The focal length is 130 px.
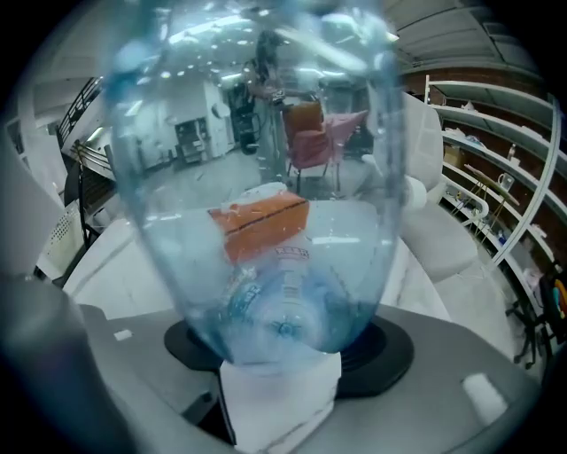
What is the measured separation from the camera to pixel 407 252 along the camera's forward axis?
208mm
